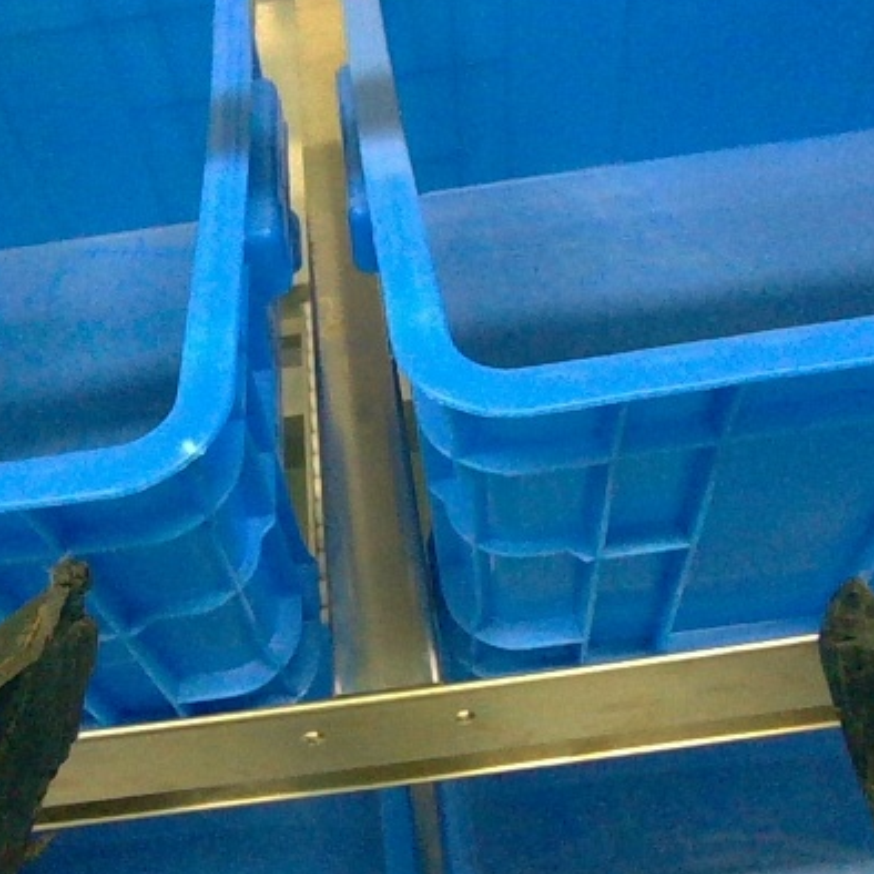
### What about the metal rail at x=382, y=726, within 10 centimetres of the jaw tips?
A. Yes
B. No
B

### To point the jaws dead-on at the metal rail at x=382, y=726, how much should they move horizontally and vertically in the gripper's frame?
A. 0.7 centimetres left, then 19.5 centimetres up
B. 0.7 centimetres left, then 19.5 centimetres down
B

